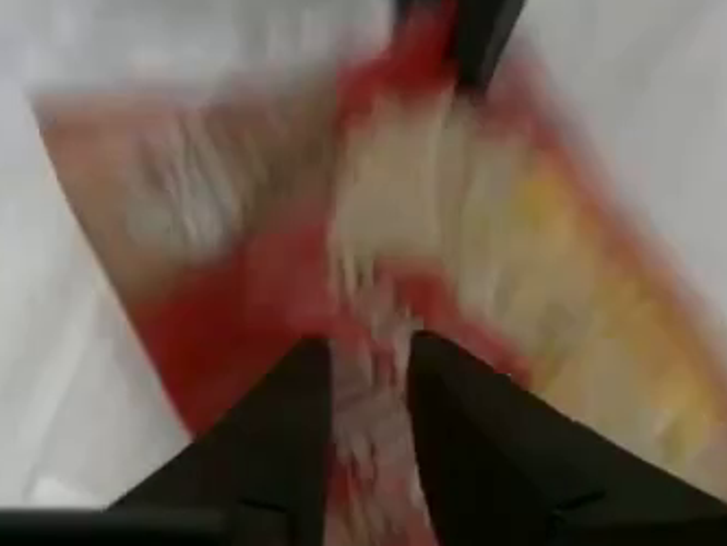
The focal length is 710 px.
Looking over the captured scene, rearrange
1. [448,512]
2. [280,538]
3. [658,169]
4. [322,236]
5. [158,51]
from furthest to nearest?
[658,169] → [158,51] → [322,236] → [448,512] → [280,538]

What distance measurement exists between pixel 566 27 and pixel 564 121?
3.1 centimetres

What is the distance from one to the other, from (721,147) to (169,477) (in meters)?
0.178

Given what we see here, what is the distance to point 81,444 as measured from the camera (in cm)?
12.7

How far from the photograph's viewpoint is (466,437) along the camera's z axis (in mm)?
79

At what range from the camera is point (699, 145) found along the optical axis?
0.190m

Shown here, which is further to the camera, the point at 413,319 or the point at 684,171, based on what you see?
the point at 684,171

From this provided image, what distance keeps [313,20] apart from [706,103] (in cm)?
10.8

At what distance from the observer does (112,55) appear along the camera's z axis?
0.510 ft

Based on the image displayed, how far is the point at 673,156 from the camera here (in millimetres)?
187

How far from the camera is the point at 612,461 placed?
68mm

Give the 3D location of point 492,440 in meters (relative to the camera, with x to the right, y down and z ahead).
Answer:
(0.013, 0.016, 0.072)

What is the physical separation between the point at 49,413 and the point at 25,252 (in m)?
0.033

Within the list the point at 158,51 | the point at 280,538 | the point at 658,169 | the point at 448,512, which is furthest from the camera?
the point at 658,169

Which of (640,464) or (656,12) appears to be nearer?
(640,464)

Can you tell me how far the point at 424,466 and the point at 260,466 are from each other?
0.036 m

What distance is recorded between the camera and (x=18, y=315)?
132 millimetres

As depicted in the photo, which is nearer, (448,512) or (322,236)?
(448,512)

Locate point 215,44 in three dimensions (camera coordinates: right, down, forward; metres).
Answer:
(-0.035, -0.054, 0.163)

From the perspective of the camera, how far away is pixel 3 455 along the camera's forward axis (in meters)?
0.123

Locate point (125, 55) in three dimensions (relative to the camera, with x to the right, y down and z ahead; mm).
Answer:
(-55, -50, 156)

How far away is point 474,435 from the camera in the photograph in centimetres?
7.6
